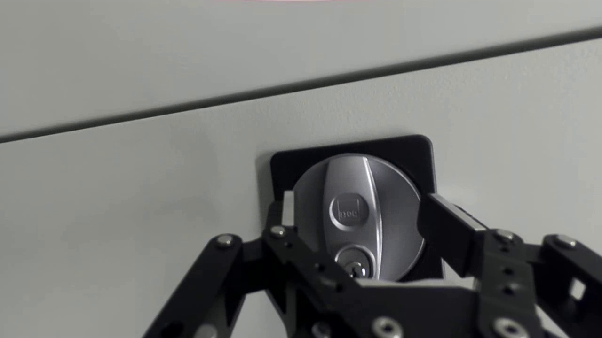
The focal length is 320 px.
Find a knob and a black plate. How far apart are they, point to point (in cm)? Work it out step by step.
Knob: at (360, 216), depth: about 16.5 cm
Black plate: at (390, 145), depth: about 16.7 cm
Gap across the image: about 4.0 cm
Depth gap = 16.7 - 16.5 = 0.2 cm
Total distance = sqrt(gap across the image^2 + depth gap^2) = sqrt(4.0^2 + 0.2^2) = 4.0 cm
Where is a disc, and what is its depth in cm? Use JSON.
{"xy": [400, 202], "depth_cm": 16.4}
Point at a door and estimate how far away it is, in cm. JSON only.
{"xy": [141, 211], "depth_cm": 21.7}
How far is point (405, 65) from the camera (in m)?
0.17
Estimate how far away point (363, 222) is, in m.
0.16
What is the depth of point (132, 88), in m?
0.22
